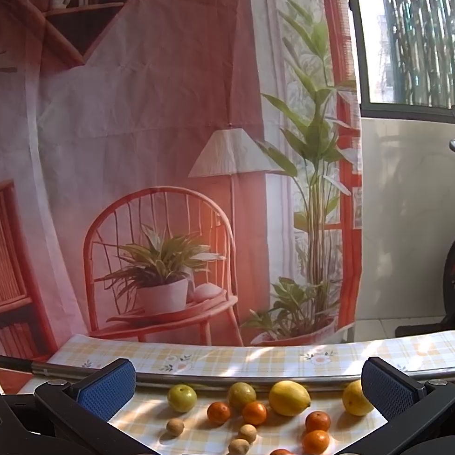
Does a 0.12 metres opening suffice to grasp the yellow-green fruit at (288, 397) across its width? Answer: Yes
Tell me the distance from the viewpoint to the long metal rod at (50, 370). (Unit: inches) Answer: 24.0 inches from the camera.
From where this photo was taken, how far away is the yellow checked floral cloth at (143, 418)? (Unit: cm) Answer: Roughly 51.8 centimetres.
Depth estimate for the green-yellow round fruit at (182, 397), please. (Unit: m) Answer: I'd estimate 0.517 metres.
